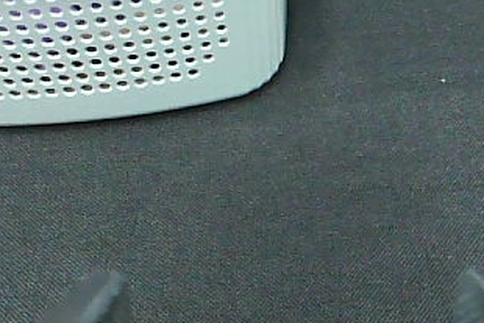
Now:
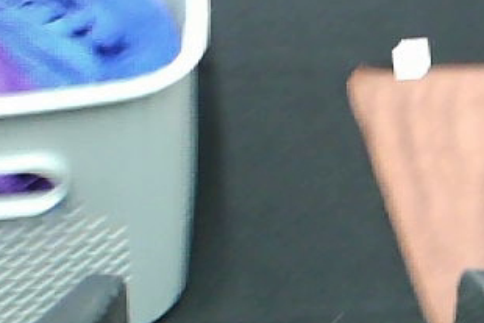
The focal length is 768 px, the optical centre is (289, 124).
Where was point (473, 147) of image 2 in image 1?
out of view
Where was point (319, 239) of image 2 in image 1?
[423, 4]
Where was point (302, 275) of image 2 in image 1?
[406, 39]
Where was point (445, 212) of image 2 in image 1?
out of view
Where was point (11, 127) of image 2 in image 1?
out of view
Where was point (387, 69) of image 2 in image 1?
out of view
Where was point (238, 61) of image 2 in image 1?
out of view
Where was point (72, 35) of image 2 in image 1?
out of view
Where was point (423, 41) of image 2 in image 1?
out of view
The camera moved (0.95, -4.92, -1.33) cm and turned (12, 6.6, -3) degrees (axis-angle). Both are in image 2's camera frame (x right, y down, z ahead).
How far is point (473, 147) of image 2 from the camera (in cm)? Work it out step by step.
In image 1: out of view, so can't triangulate
Estimated depth ≈ 64.6 cm
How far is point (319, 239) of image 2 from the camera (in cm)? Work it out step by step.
In image 1: (423, 4)
Lens distortion: small
With the camera's turn undone = (423, 4) rotated by (-12, -6.6, 3) degrees = (334, 171)
Parallax in y = 171 - 239 = -68 px
Pixels from centre = 171 - 124 = 47 px
Depth = (focal length · move down - pixels from centre · move ahead) / parallax = (768 · (-4.92) - 47 · (-1.33)) / (-68) = (-3778.56 - (-62.51)) / (-68) = -3716.05 / (-68) = 54.6 cm
